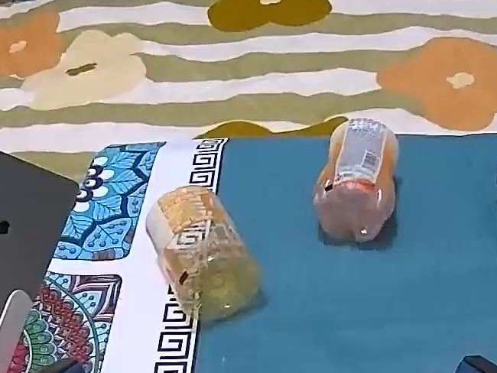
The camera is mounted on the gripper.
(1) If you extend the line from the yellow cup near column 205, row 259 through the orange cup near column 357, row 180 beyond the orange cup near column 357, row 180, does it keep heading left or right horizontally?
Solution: Right
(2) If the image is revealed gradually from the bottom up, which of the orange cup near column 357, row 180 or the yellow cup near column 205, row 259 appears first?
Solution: The yellow cup
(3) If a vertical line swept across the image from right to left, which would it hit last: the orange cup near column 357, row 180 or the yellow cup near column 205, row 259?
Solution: The yellow cup
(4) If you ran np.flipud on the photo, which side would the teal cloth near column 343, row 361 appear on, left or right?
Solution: Right
